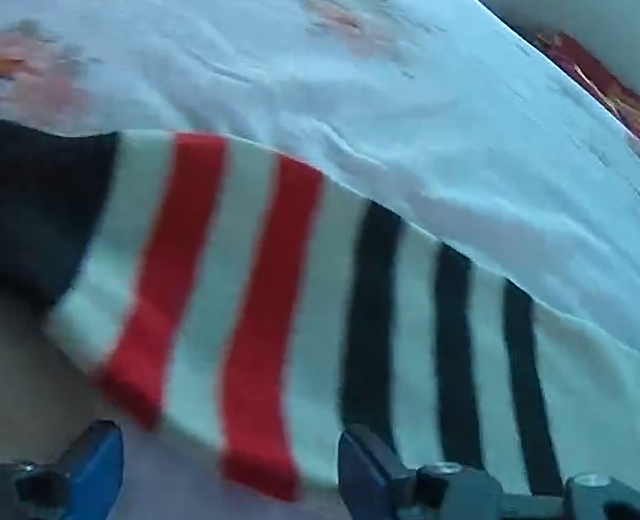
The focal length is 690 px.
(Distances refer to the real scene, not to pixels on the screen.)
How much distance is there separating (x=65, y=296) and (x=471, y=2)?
1.676ft

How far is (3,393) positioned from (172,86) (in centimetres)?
15.5

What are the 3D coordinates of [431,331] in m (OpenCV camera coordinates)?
(0.038, 0.024, 0.232)

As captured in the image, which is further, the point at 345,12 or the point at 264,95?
the point at 345,12

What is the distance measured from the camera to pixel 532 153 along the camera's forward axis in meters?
0.417

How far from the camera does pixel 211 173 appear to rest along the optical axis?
0.205 metres

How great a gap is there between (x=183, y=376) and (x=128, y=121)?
11.3 centimetres

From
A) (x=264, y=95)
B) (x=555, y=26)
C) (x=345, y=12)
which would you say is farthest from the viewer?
(x=555, y=26)

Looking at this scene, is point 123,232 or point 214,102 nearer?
point 123,232

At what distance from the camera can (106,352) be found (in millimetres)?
163

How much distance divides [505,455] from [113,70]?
203mm

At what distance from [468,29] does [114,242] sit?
0.412 metres

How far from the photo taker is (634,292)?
0.373m

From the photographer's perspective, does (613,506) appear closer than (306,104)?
Yes

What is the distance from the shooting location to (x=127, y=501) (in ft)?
0.503

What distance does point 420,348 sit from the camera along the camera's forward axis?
22.5 cm

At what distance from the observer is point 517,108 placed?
0.456 metres

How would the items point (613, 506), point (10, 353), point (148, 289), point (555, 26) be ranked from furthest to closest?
point (555, 26) > point (148, 289) > point (10, 353) > point (613, 506)

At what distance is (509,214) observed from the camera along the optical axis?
34.5 centimetres

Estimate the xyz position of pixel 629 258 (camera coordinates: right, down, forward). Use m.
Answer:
(0.194, -0.002, 0.398)

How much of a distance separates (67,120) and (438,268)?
142 mm

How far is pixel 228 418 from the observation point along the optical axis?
0.546ft

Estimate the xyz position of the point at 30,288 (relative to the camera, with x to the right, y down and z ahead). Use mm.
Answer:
(-75, 7, 167)
